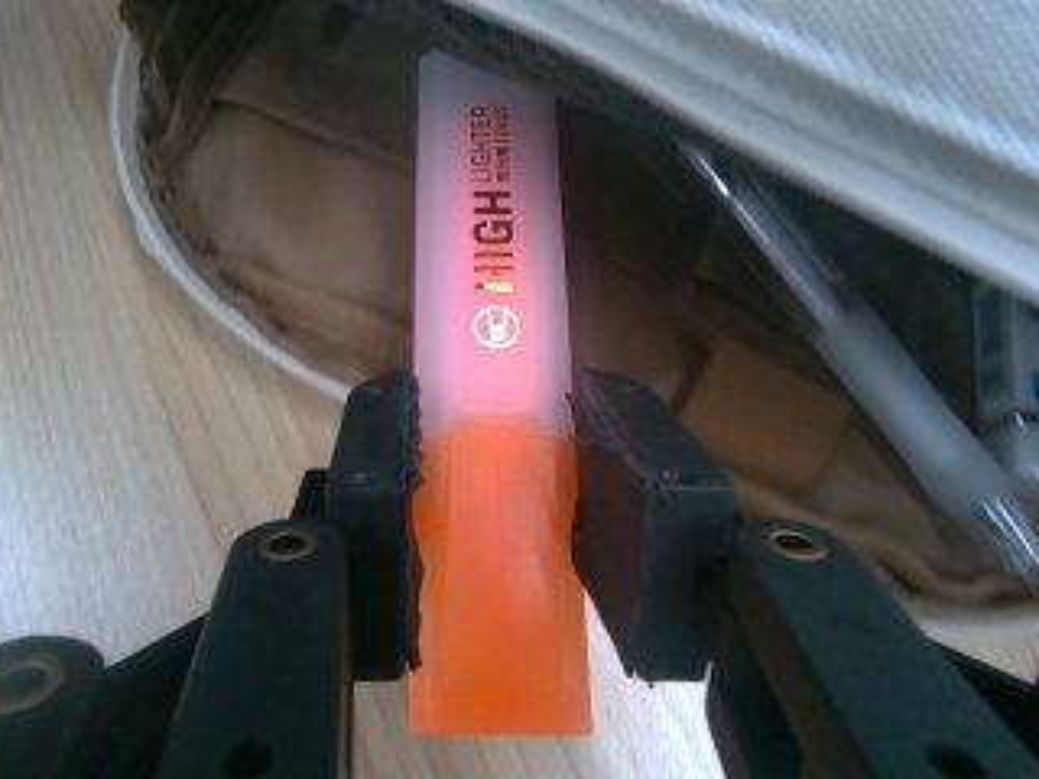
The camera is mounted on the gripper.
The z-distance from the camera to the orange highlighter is 8 cm.
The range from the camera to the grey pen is 13 cm.
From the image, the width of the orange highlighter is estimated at 2 cm.
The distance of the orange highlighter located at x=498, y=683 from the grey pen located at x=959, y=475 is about 10 cm.
